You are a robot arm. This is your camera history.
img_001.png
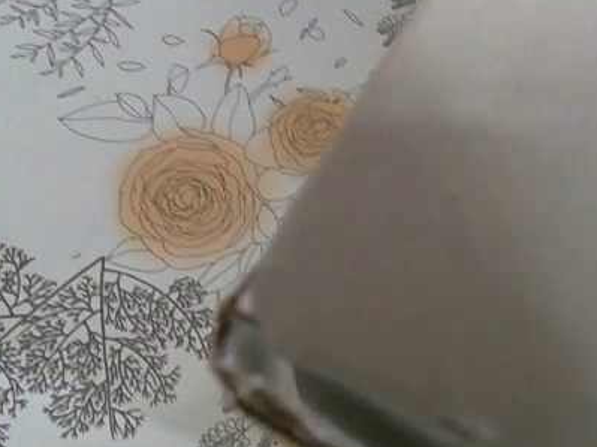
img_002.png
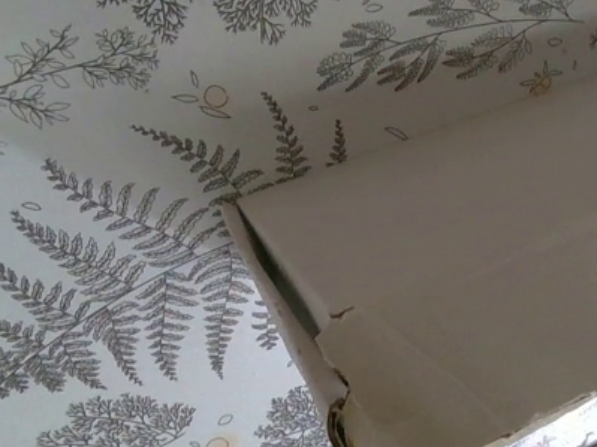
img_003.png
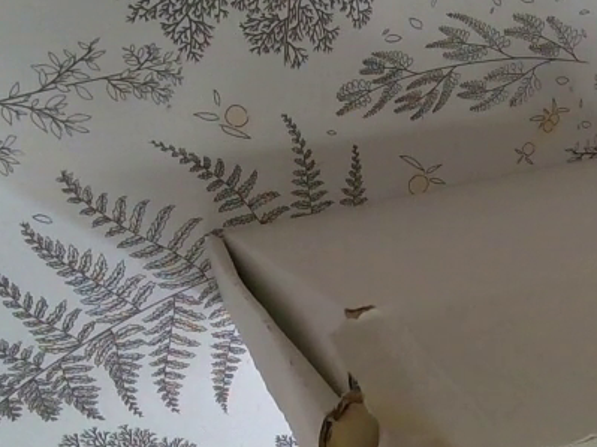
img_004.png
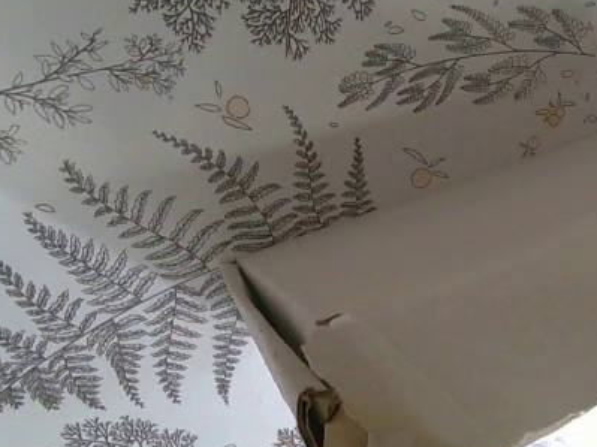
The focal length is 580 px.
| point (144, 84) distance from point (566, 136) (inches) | 7 |
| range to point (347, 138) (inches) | 8 |
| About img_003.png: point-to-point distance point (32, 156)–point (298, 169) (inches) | 3 |
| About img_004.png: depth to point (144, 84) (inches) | 8 |
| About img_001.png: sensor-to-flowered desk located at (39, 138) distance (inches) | 7 |
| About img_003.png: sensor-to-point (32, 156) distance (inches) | 7 |
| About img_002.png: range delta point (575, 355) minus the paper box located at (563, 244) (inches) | -1 |
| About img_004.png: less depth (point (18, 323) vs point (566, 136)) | point (18, 323) |
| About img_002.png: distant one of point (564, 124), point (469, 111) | point (469, 111) |
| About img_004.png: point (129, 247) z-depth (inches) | 8 |
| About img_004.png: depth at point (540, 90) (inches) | 9 |
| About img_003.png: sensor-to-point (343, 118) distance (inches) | 8 |
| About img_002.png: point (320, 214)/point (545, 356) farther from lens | point (320, 214) |
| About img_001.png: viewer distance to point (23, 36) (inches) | 8 |
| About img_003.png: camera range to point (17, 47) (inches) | 7 |
